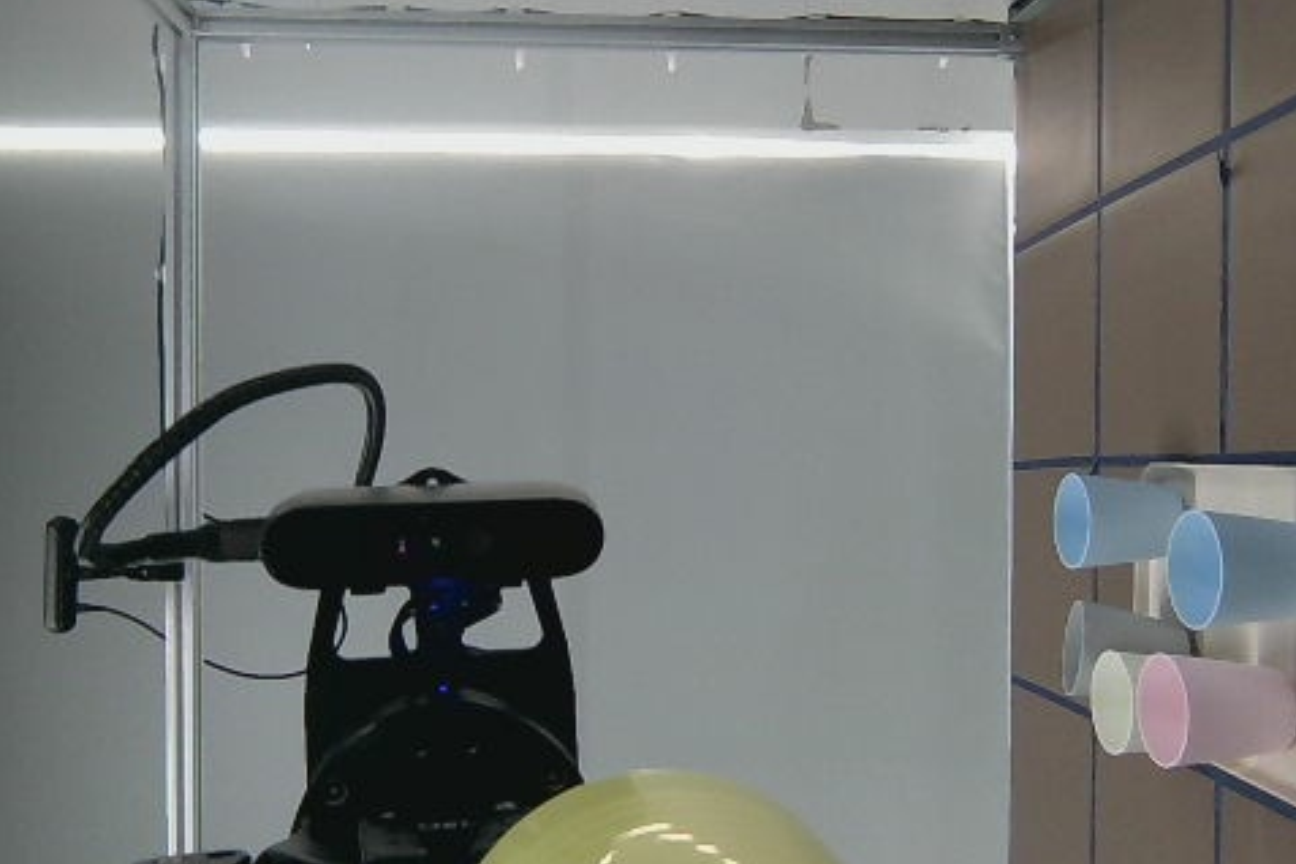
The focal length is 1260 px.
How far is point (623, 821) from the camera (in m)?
0.19
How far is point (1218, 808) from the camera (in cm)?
95.0
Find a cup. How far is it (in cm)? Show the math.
Position in the image: (1207, 713)
Opposite edges: (1218, 661), (1218, 762)
Span in pixels = 762 - 661 = 101 px
Physical span: about 6.6 cm
Depth = focal length * physical span / span in pixels = 1260 * 6.6 / 101 = 82.3 cm
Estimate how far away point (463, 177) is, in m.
2.38
